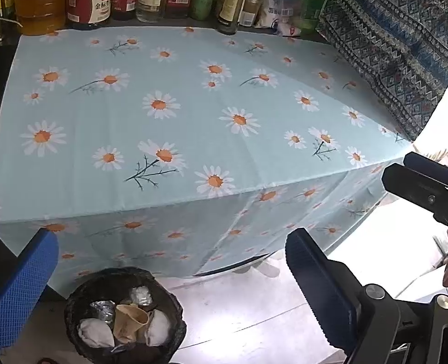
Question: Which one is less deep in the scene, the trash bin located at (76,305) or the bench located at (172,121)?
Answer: The bench

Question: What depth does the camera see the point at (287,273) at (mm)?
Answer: 1322 mm

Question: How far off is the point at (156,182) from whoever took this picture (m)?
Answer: 0.353 m

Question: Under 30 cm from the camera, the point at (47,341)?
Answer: Nope

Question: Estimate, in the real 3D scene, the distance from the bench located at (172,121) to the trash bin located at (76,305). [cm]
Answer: 44.4 cm

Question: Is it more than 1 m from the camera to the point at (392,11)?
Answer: Nope

